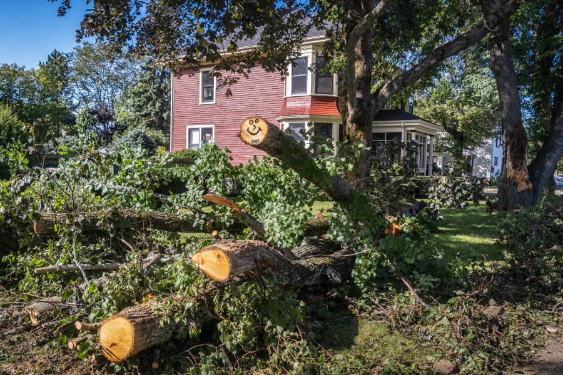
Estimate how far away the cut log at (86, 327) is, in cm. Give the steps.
Endpoints: (74, 324), (100, 325)
Actual size ≈ 20.9 cm
Size in the image = √((100 − 74)² + (325 − 324)²) = 26 px
Focal length ≈ 390 px
Distance = focal length × actual size / size in the image = 390 × 20.9 / 26 = 313.5 cm
